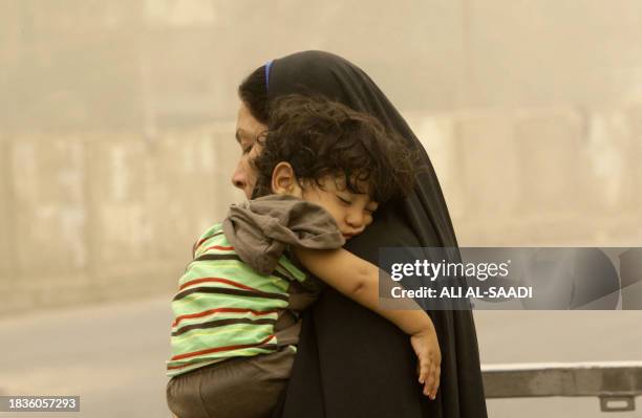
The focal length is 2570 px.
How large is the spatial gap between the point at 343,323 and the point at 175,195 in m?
19.5

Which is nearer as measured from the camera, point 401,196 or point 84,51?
point 401,196

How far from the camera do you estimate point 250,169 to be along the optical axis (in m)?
4.45

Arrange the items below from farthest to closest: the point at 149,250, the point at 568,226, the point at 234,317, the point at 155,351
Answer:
the point at 568,226
the point at 149,250
the point at 155,351
the point at 234,317

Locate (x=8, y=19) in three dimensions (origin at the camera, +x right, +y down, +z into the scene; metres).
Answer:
(-2.98, -1.81, 24.52)

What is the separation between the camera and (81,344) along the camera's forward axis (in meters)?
17.7

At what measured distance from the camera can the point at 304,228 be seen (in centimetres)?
404

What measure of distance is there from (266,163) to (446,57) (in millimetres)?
27349

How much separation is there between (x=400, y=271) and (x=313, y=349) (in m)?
0.19

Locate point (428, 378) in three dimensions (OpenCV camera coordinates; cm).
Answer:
(18, 28, 423)

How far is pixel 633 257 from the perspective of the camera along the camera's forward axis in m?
6.54

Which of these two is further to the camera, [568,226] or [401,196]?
[568,226]

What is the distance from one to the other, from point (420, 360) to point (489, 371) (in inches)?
108

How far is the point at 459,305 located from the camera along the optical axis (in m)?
4.57

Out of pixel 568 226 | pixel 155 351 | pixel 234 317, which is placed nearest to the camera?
pixel 234 317

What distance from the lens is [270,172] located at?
4.27m

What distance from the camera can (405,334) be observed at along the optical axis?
4262 mm

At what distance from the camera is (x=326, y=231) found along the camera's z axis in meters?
4.04

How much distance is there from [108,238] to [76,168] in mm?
945

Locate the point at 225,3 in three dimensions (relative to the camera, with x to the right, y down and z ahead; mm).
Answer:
(-1059, -2269, 28359)

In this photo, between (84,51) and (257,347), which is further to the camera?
(84,51)

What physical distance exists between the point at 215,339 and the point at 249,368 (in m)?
0.07

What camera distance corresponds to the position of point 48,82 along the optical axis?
25.4 m
